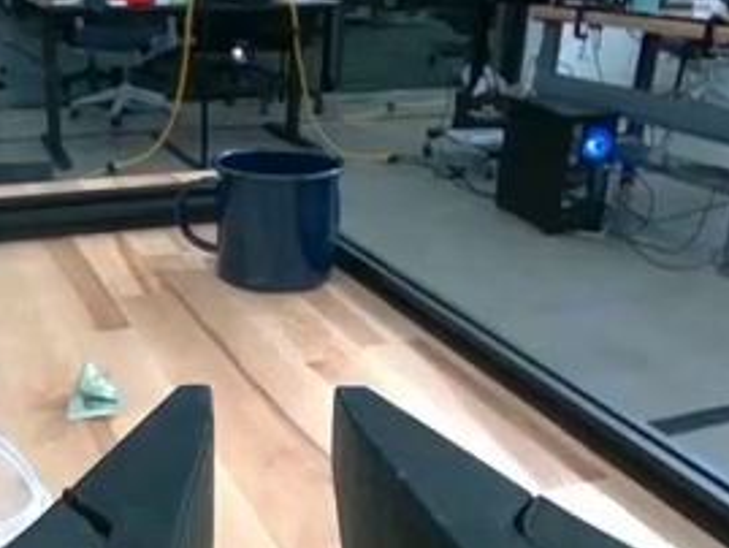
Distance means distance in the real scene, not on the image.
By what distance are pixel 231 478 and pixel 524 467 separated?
14.7 cm

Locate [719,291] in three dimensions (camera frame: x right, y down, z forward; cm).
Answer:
(109.2, 5.7, 298.2)

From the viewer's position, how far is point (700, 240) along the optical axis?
343.4 cm

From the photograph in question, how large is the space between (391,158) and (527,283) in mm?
1467

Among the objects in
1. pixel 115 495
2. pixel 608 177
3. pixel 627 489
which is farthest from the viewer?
pixel 608 177

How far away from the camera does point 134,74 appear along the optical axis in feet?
12.58

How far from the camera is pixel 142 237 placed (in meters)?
0.74

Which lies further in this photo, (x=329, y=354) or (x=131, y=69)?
(x=131, y=69)

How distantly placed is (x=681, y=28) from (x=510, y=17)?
1.24 m

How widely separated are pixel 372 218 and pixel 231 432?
2.94 m

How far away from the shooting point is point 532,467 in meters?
0.46

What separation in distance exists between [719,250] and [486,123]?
4.230ft

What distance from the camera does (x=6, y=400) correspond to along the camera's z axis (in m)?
0.47

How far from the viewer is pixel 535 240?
10.762 ft

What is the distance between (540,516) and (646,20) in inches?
124.23

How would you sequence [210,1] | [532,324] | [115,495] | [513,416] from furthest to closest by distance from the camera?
[210,1] → [532,324] → [513,416] → [115,495]

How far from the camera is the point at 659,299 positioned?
2863 millimetres

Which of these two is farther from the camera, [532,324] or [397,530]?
[532,324]

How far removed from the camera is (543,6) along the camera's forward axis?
3.50 m

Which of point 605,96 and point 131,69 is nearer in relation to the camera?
point 605,96

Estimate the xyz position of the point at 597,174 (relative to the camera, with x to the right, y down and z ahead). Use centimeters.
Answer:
(81.7, -35.6, 335.9)

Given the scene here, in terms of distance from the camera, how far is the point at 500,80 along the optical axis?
4.17 meters

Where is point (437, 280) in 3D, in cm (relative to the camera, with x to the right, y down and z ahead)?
(21.5, 2.2, 284.7)
